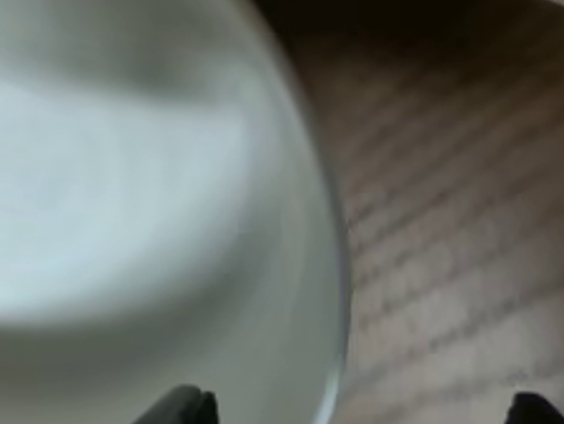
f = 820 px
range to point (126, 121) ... 12.7 cm.
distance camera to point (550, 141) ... 13.3 cm.
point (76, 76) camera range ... 12.4 cm.
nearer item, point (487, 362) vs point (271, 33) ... Point (271, 33).
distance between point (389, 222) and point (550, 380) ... 4.4 cm.
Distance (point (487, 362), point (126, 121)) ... 7.8 cm.
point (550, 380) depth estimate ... 14.9 cm.
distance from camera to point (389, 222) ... 14.1 cm.
